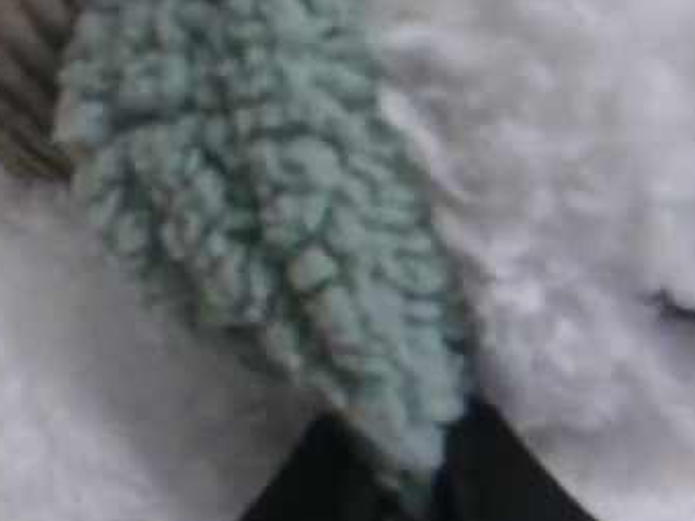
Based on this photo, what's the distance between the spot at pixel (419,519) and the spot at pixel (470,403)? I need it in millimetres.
approx. 14mm
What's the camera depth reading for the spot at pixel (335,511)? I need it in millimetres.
approx. 86mm
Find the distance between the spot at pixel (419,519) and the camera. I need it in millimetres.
approx. 99mm
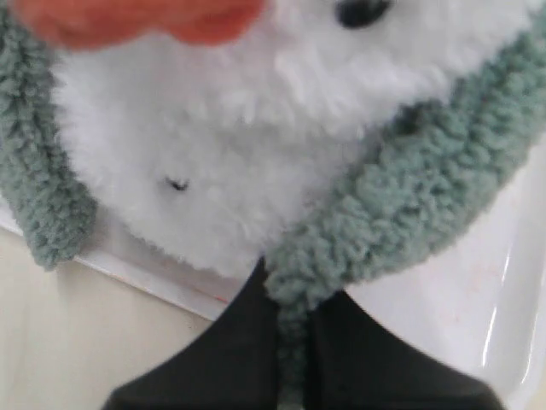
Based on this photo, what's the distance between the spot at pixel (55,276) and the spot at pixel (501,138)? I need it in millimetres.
approx. 177mm
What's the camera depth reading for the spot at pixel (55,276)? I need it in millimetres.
approx. 182mm
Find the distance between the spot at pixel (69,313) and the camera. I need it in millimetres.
approx. 176mm
